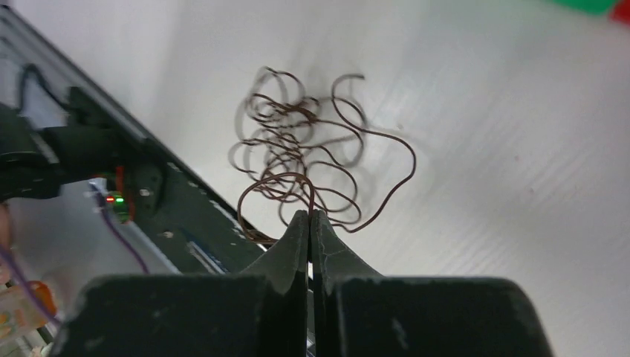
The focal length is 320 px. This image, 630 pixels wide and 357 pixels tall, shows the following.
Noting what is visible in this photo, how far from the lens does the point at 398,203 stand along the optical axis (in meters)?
0.225

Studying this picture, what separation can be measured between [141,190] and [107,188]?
0.069 metres

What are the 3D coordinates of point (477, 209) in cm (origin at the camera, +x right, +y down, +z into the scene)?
(10.2, 1.8, 20.0)

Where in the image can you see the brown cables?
(297, 149)

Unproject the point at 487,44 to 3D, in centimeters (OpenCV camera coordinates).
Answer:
(9.7, -7.5, 17.8)

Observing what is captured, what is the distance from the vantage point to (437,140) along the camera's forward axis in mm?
202

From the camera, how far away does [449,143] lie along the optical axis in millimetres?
199

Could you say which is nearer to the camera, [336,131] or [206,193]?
[336,131]

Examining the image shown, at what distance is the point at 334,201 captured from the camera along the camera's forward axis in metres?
0.251

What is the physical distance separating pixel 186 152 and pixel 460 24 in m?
0.265

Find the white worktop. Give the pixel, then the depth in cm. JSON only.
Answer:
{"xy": [520, 149], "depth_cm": 18.1}

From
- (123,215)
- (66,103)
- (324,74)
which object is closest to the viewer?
(324,74)

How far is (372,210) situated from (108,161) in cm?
30.3

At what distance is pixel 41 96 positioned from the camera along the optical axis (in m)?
0.458

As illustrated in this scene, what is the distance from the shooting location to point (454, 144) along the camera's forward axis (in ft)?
0.650

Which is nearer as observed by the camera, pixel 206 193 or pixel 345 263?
pixel 345 263

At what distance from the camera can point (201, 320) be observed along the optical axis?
3.1 cm

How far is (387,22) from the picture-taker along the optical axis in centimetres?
20.2

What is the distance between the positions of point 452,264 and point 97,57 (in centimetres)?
42.8
